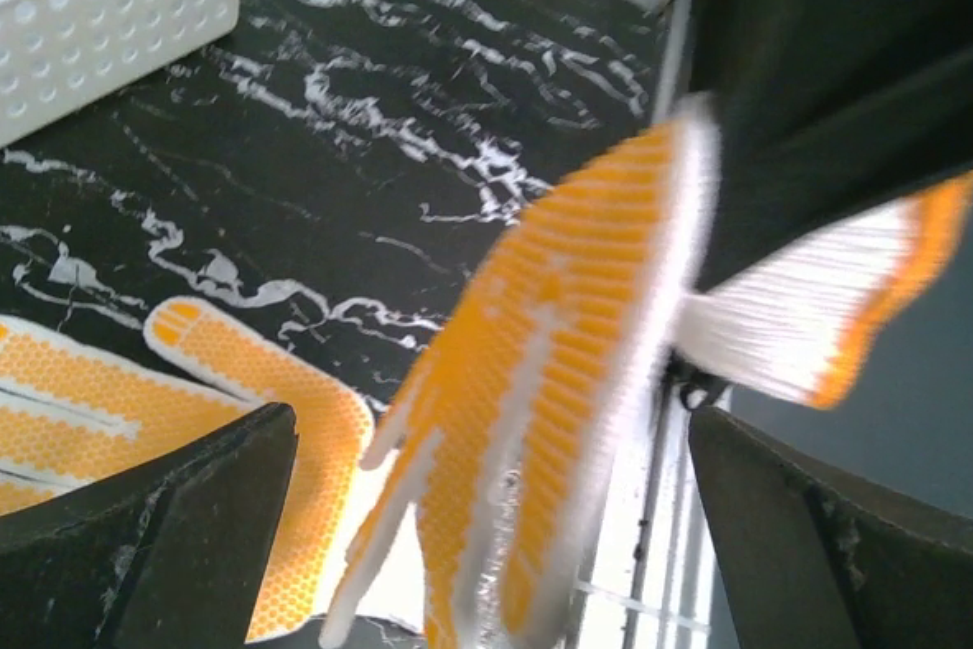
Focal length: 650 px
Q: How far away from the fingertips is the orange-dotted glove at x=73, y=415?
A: 20.2 centimeters.
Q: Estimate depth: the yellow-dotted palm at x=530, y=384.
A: 13.2 centimeters.
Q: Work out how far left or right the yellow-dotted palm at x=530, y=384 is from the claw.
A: 0.8 centimeters to the right.
